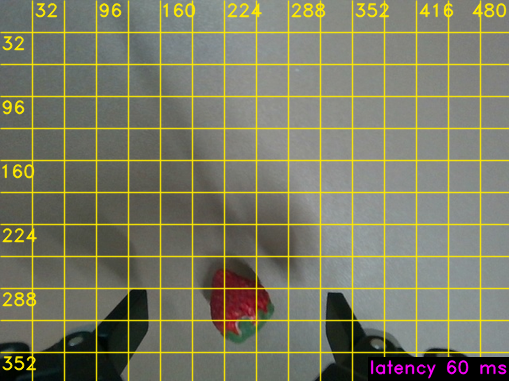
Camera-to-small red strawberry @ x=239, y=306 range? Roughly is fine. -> Looks like 15 centimeters.
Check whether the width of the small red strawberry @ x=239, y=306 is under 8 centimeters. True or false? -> True
